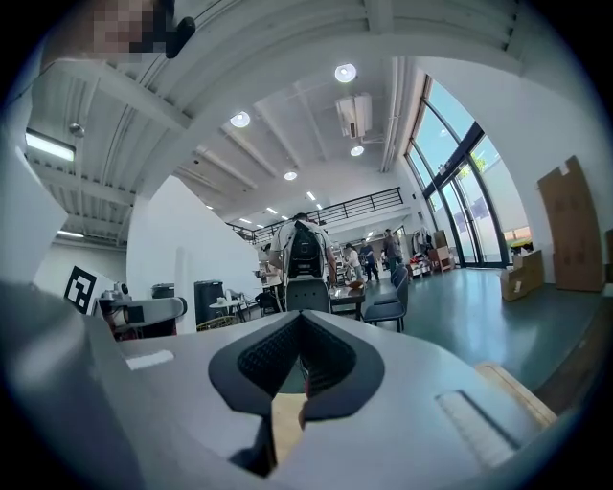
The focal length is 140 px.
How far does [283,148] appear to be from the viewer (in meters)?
5.530

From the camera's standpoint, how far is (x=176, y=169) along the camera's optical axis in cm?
482.4

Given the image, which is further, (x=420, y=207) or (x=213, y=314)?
(x=420, y=207)

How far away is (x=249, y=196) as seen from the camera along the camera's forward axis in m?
7.590

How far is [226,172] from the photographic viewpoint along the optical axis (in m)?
6.121

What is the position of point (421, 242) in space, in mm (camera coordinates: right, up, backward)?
(3837, -22, -4026)

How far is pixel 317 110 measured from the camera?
3.907 m

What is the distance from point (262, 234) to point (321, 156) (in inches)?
197.12

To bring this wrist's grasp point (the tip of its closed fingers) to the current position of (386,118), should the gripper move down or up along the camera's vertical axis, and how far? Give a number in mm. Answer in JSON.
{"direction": "up", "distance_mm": 4051}

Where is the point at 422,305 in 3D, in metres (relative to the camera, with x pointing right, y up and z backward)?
(1.964, -1.066, -1.918)

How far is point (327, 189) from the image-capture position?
646.2cm

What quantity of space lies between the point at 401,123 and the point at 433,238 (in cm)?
371.3

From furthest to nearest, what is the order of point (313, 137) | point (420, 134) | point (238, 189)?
point (238, 189) > point (313, 137) > point (420, 134)

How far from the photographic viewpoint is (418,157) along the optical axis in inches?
148.79

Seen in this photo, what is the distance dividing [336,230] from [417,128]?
473.1 cm

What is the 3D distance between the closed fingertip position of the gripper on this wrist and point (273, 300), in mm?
2909

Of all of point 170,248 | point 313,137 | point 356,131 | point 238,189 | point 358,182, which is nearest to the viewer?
point 170,248

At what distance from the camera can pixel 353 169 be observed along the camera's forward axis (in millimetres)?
6063

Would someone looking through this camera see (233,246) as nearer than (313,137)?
Yes

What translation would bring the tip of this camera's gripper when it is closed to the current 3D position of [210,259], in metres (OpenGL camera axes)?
(-2.392, -0.401, -3.189)

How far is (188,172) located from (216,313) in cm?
638.4

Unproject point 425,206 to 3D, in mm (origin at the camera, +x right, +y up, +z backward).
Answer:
(4096, 1214, -4032)

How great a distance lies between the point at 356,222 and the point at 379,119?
13.009 ft

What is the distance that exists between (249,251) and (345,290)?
165.77 inches

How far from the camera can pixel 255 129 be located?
4.401 meters

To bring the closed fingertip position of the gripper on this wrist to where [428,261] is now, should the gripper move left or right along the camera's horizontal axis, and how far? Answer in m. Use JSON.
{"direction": "right", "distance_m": 3.657}

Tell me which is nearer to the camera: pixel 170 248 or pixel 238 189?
pixel 170 248
